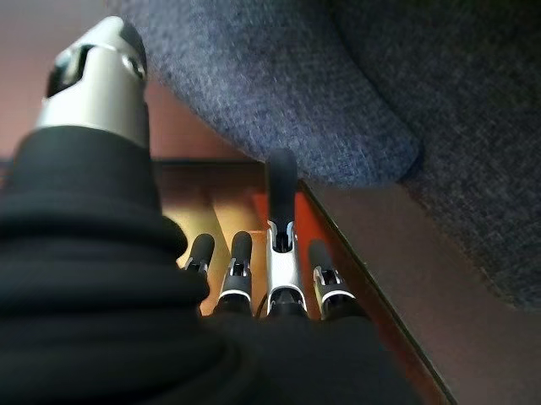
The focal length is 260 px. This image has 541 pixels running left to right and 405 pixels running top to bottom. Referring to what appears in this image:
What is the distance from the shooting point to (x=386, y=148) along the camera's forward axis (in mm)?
320

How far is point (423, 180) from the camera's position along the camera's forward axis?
0.34 m

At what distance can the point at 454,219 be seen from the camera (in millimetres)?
314
